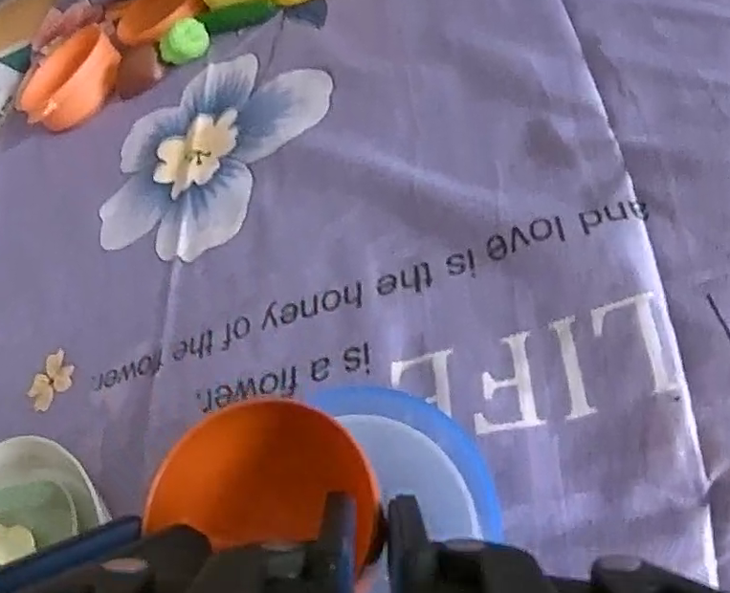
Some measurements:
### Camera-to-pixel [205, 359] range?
33.1 cm

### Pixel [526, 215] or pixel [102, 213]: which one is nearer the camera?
pixel [526, 215]

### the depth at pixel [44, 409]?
37.5 cm

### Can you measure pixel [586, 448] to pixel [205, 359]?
18.4 cm

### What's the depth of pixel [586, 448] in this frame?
22.8 cm

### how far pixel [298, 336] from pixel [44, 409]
17.3 cm

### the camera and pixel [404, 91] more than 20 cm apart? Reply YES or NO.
YES

